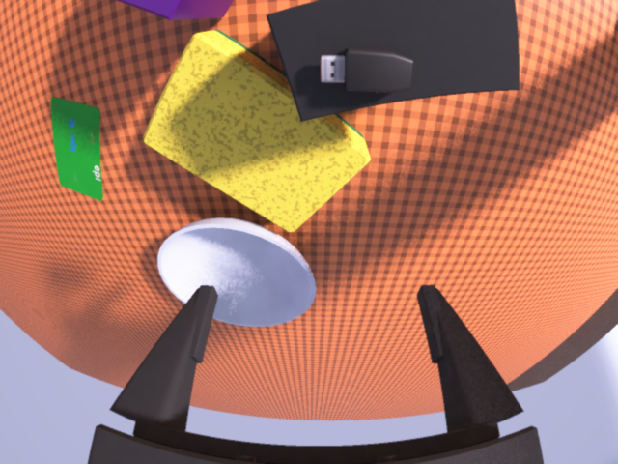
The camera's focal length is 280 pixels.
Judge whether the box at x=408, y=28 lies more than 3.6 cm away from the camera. yes
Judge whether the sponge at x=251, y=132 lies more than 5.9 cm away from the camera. yes
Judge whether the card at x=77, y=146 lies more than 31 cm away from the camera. no
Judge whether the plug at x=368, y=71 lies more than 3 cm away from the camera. yes
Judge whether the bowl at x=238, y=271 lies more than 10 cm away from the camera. yes
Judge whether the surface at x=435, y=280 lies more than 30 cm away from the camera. no
